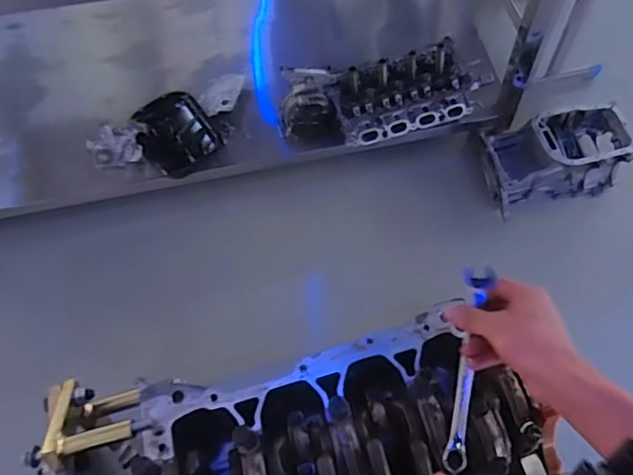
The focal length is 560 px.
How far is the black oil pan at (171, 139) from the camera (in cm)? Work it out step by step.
Edge pixels: (145, 104), (194, 169)
Physical span ≈ 23.3 cm
Span in pixels = √((194 − 145)² + (169 − 104)²) = 81 px
Distance from the camera = focal length × physical span ÷ span in pixels = 560 × 23.3 ÷ 81 = 161.1 cm
